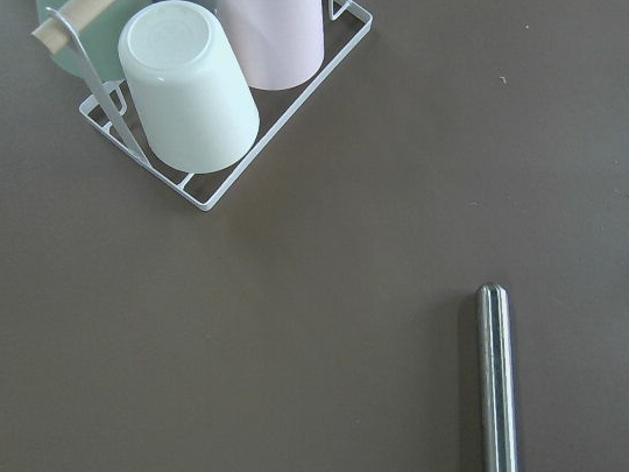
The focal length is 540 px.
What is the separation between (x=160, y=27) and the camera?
29.7cm

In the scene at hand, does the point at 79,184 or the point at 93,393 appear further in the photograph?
the point at 79,184

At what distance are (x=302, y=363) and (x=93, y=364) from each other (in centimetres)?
15.2

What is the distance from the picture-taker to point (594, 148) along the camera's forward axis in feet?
1.543

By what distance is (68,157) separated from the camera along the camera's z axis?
443 millimetres

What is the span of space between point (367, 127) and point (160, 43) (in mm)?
213

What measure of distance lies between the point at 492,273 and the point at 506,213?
5.4 cm

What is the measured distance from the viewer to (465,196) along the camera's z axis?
1.482ft

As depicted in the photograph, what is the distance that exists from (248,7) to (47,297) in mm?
258

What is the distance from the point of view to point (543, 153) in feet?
1.529

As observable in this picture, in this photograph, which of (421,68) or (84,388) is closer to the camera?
(84,388)

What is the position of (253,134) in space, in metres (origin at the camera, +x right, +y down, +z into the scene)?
(-0.040, -0.067, 0.360)

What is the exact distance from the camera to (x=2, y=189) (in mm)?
433

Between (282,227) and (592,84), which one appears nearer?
(282,227)

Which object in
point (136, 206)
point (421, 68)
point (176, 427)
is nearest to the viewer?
point (176, 427)

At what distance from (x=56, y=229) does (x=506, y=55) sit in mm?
413

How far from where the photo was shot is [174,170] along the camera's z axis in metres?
0.441

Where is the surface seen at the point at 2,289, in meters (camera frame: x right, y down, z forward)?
(-0.232, 0.040, 0.412)

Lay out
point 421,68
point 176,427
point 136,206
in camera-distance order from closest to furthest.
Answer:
point 176,427 < point 136,206 < point 421,68

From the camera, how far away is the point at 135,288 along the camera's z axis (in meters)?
0.417

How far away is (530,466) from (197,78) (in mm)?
354

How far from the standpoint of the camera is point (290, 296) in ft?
1.382

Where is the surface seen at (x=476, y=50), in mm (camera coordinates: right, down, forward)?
(148, -169, 491)
